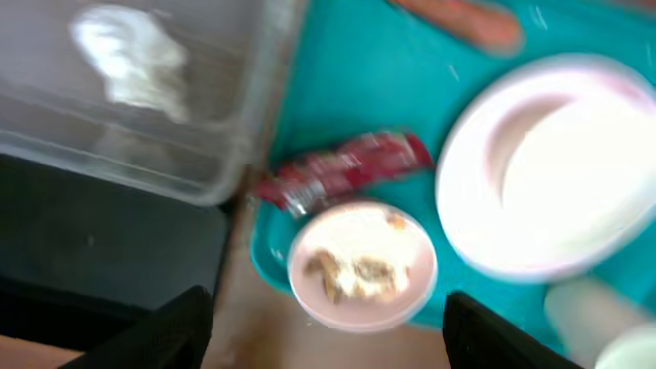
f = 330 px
If you trim the photo inward from its left edge, which gets cut off first, the wrapper at pixel 343,175 or the crumpled white tissue at pixel 129,56?
A: the wrapper B: the crumpled white tissue
B
Which of the crumpled white tissue at pixel 129,56 or the wrapper at pixel 343,175 would come nearer the other if slid leftward in the camera's view?
A: the crumpled white tissue B: the wrapper
B
